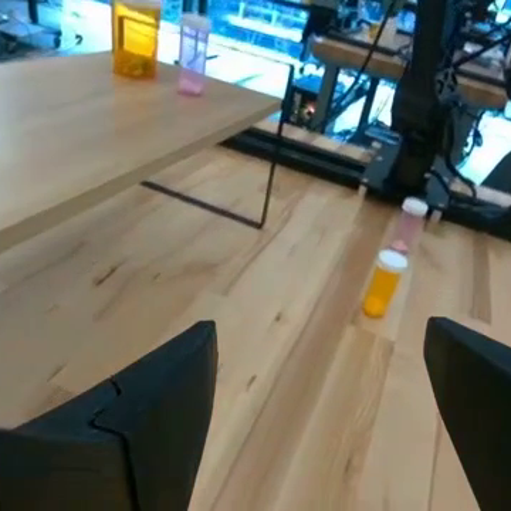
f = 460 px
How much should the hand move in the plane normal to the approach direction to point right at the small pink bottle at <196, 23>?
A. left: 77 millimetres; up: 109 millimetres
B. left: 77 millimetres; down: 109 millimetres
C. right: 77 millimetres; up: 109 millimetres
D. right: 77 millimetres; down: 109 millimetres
A.
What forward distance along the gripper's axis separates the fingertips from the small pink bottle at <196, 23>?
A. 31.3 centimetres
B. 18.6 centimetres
A.
